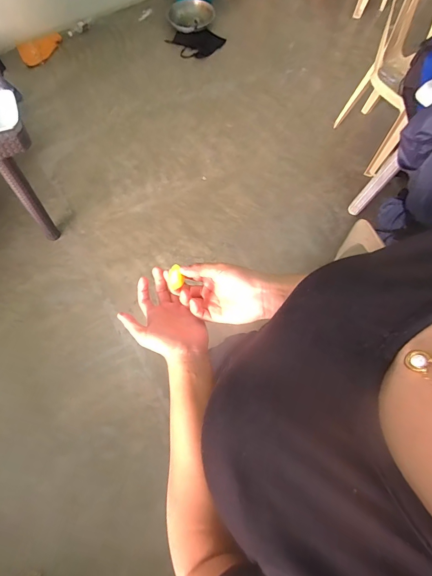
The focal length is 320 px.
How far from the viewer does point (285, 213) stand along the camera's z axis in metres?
1.580

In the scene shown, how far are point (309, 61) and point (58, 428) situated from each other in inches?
86.03

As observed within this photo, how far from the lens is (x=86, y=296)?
4.491 ft

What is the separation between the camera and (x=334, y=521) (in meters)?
0.182

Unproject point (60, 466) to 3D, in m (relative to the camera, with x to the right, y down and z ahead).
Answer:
(-0.568, 0.637, 1.113)

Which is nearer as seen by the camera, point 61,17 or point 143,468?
point 143,468

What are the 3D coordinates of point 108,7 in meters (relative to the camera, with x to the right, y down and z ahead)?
(-0.670, -1.714, 1.830)

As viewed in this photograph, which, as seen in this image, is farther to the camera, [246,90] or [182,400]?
[246,90]

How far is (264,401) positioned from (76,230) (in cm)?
144.4

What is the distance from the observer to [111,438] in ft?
3.883

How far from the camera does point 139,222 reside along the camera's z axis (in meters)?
1.513

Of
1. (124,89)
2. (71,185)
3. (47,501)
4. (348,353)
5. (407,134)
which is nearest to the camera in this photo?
(348,353)

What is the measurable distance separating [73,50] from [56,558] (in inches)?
94.97

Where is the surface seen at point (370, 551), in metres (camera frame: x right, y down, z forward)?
(0.069, 0.123, 0.167)

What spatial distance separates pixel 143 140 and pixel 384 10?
56.96 inches

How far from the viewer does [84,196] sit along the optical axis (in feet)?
4.945

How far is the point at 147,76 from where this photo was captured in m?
1.691

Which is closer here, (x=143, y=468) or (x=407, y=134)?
(x=407, y=134)

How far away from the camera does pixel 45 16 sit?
5.579 ft

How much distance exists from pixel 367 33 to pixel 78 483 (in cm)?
254.8

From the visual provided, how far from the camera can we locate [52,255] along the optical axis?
1391 mm

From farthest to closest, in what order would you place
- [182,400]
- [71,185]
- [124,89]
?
[124,89] > [71,185] > [182,400]

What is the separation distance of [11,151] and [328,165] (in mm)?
1399
